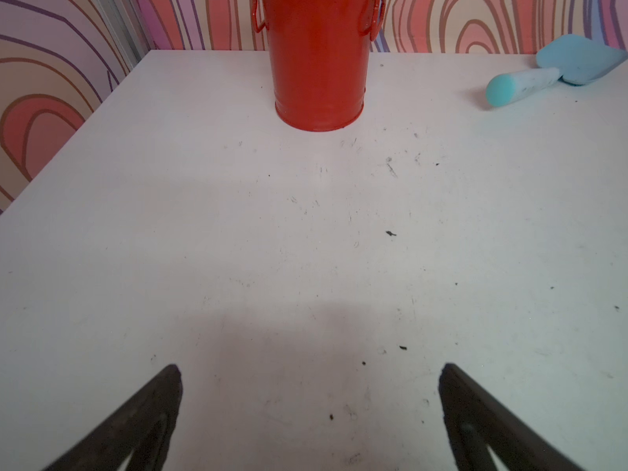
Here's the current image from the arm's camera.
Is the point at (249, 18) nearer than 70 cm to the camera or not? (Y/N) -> Y
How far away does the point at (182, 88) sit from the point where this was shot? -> Roughly 30.1 cm
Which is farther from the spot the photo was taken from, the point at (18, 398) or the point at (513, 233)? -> The point at (513, 233)
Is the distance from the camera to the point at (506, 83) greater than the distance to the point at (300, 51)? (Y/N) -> Y
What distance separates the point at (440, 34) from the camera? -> Roughly 35.8 cm
